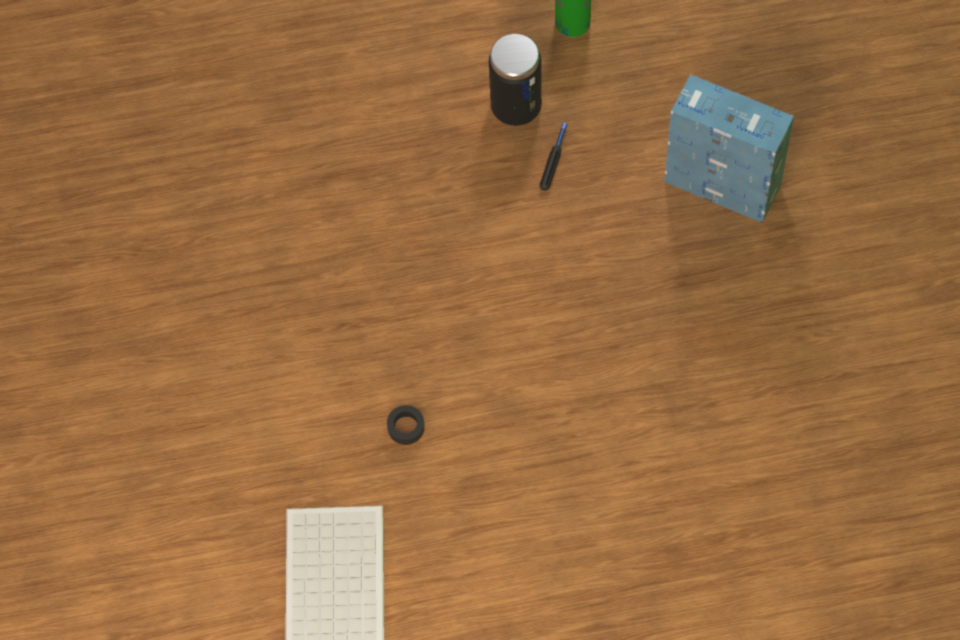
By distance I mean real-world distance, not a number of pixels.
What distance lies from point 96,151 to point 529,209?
25.23 inches

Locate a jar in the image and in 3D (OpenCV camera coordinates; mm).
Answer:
[515,79], at (50, -339, 3248)

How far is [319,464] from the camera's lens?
315.8 centimetres

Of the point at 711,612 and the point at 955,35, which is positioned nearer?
the point at 711,612

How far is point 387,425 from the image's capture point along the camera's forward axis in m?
3.159

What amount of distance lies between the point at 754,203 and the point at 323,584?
2.656 feet

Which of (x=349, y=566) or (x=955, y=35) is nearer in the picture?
(x=349, y=566)

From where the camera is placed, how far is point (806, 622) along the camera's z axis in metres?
3.046

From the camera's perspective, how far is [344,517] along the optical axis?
3.107 meters

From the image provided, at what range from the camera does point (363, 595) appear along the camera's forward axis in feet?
10.052

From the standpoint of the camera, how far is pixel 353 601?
3058 mm

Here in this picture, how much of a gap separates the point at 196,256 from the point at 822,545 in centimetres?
97.2

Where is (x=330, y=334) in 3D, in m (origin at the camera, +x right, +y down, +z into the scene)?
(-0.210, 0.020, 3.239)

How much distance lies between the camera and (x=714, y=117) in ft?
10.269

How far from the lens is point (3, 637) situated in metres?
3.069

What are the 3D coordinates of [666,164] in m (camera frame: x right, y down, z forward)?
(0.265, -0.221, 3.274)

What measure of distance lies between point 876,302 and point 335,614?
87.4cm
